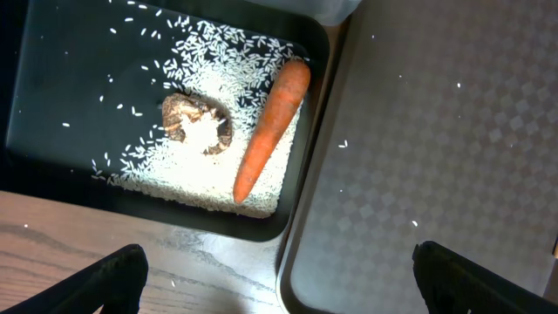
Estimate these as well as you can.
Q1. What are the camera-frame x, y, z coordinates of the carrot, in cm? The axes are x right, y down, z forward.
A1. (0.8, -6.0, 23.1)

